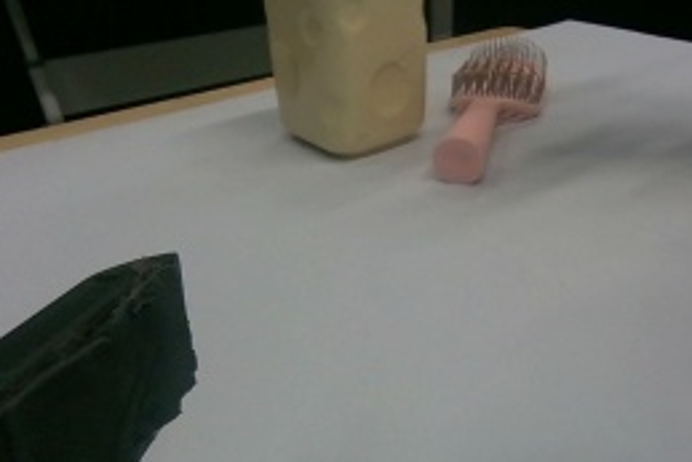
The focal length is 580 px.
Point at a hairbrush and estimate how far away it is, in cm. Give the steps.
Pixel: (500, 76)
Edge pixels: (453, 102), (523, 119)
Apparent size = √((523 − 453)² + (119 − 102)²) = 72 px
True size ≈ 5.4 cm
Distance = focal length × true size / apparent size = 580 × 5.4 / 72 = 43.5 cm
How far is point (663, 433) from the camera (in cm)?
19.1
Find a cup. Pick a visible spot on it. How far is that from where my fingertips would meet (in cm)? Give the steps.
Where the fingertips would meet: pixel (468, 295), depth ≈ 11.4 cm
Cup: pixel (346, 22), depth ≈ 32.7 cm
Forward = object depth − fingertip depth = 32.7 − 11.4 = 21.3 cm
Right of the fingertips ≈ -5.1 cm
Down from the fingertips ≈ -14.0 cm
Straight-line distance = √(forward² + right² + down²) = √(21.3² + (-5.1)² + (-14.0)²) = 26.0 cm
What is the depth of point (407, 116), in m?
0.387
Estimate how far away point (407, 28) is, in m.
0.354
